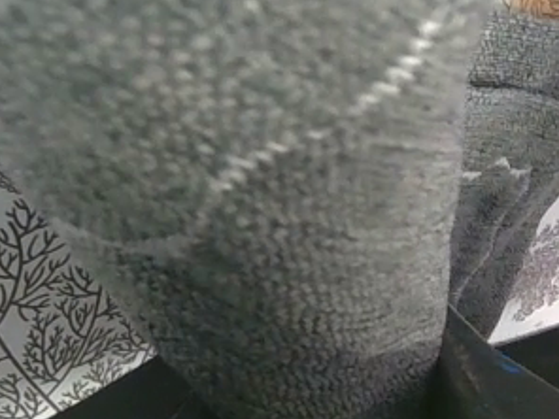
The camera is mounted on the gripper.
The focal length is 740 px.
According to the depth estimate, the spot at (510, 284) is 0.21 m from the camera.
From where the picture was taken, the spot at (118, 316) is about 0.13 m away.
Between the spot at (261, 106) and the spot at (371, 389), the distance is 0.05 m.
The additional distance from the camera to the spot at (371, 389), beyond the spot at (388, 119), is 0.03 m.
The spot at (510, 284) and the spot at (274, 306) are 0.14 m apart.
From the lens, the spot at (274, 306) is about 0.09 m away.
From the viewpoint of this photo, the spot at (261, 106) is 0.07 m away.
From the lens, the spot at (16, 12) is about 0.07 m away.
